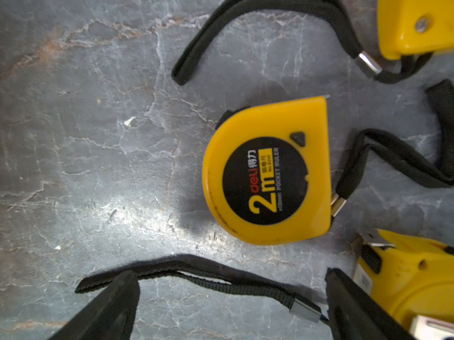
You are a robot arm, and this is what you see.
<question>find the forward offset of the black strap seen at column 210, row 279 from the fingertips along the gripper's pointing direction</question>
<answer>0.025 m in the pointing direction.</answer>
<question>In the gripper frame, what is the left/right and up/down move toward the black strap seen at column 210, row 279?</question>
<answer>It's 0.013 m to the left and 0.027 m down in the gripper's frame.</answer>
